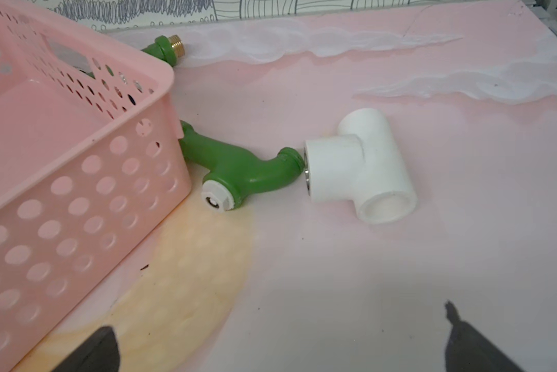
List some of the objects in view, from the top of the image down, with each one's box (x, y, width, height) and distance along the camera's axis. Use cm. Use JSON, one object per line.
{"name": "green pipe fitting", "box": [143, 35, 41, 32], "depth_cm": 34.1}
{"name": "white pipe tee fitting", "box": [305, 108, 112, 116], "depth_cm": 20.1}
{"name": "green pipe fitting", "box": [180, 121, 125, 90], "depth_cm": 22.0}

